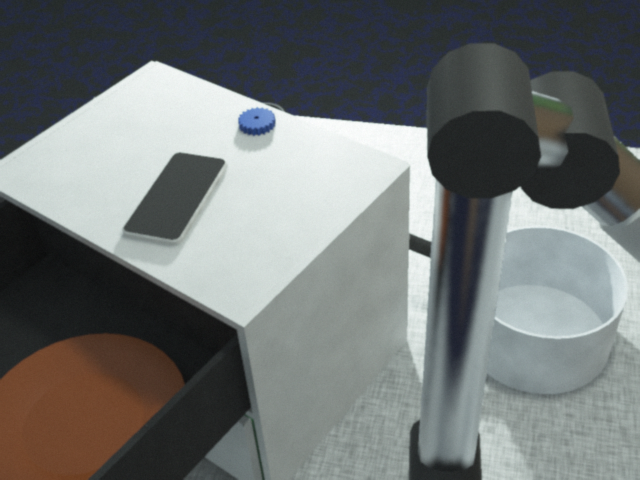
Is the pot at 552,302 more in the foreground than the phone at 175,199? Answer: Nope
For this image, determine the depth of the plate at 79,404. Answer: 95.8 centimeters
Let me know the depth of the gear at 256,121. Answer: 106.1 centimeters
